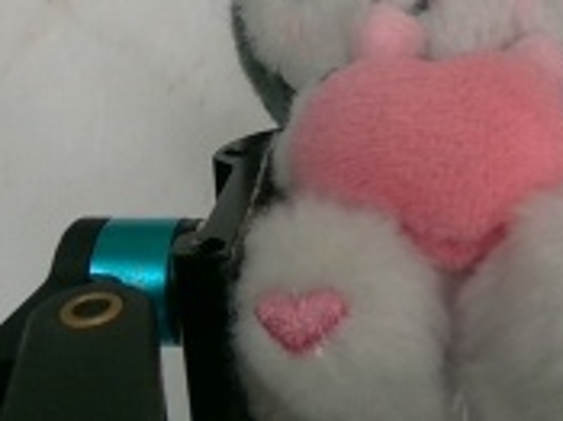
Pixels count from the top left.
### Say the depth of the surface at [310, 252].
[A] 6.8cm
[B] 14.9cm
A

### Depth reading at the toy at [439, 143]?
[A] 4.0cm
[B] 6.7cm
B

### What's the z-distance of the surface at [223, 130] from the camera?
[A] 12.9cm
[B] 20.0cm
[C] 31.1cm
B

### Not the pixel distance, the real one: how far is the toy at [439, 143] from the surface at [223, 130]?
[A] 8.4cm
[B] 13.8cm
B

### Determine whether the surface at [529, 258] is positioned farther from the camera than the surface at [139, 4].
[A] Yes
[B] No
B

